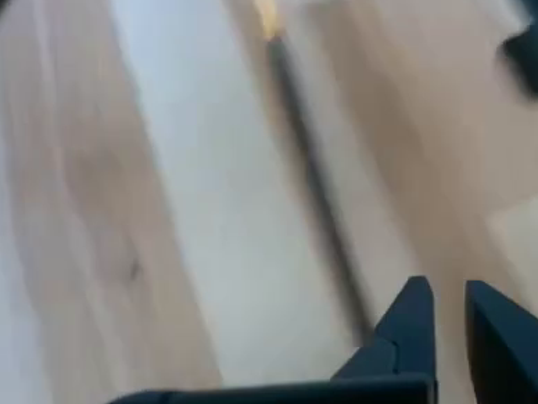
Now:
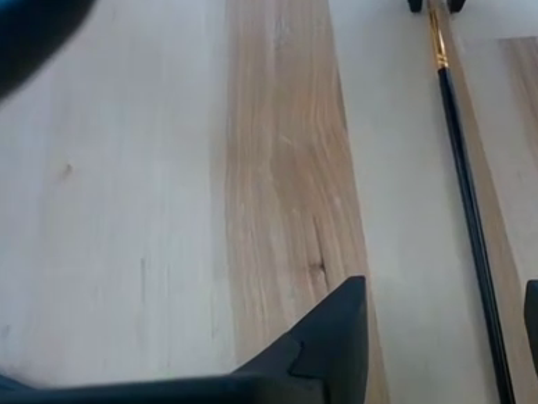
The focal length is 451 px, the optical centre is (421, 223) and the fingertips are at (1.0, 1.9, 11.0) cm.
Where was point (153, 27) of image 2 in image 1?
out of view
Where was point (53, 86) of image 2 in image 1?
out of view
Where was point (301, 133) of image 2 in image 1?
[93, 138]
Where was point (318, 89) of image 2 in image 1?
[107, 88]
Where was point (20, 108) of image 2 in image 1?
out of view
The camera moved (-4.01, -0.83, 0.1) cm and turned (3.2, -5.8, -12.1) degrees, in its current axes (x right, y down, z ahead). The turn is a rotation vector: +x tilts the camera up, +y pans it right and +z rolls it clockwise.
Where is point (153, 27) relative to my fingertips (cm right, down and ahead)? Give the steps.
Match in image 1: out of view, so can't triangulate
Depth by eye ≈ 15.6 cm
Right of the camera ≈ -9.4 cm
Down from the camera ≈ -6.9 cm
From the fingertips = (right, down, depth) − fingertips = (-9.4, -6.9, 15.6) − (1.0, 1.9, 11.0) = (-10.4, -8.8, 4.6) cm
Is that point where the fingertips would close? no
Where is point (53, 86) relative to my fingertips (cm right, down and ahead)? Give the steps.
Match in image 1: out of view, so can't triangulate
Depth by eye ≈ 14.3 cm
Right of the camera = (x − centre x) × depth ÷ focal length = (53 − 421) × 14.3 ÷ 451 = -11.7 cm
Down from the camera = (y − centre y) × depth ÷ focal length = (86 − 223) × 14.3 ÷ 451 = -4.3 cm
From the fingertips = (right, down, depth) − fingertips = (-11.7, -4.3, 14.3) − (1.0, 1.9, 11.0) = (-12.7, -6.2, 3.3) cm
Is that point where the fingertips would close? no
